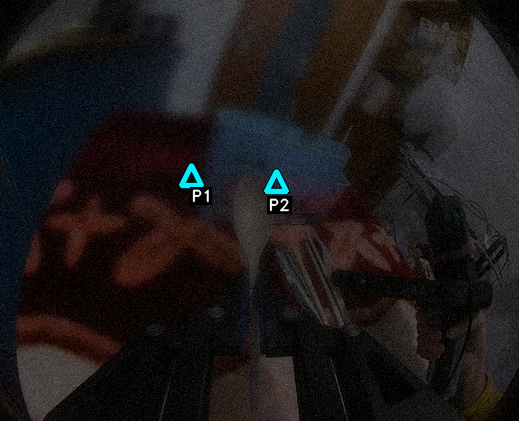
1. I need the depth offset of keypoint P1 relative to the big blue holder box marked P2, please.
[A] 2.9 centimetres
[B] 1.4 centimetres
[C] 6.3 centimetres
C
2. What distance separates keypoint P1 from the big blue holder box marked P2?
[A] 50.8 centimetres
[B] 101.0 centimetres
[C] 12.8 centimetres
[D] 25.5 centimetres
C
